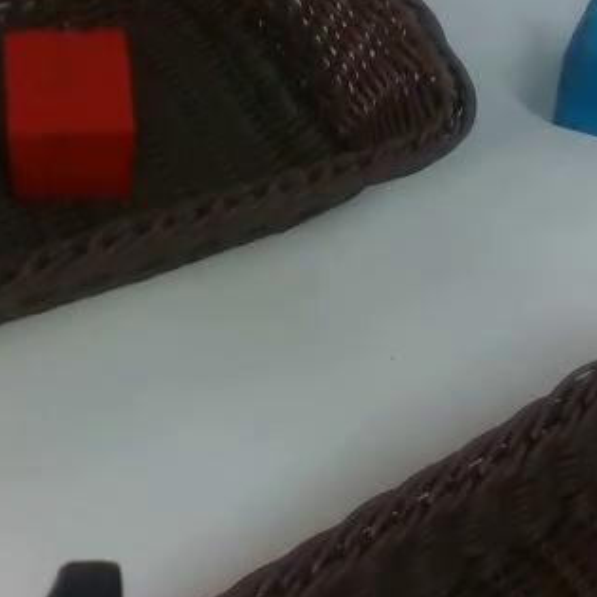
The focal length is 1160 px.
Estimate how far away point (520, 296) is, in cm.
50.0
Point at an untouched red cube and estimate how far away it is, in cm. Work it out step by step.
Position in the image: (65, 76)
Edges: (68, 31), (72, 198)
Apparent size = √((72 - 68)² + (198 - 31)²) = 167 px
Actual size ≈ 6.7 cm
Distance = focal length · actual size / apparent size = 1160 · 6.7 / 167 = 46.5 cm
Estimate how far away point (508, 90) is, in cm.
55.8
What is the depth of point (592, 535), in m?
0.435
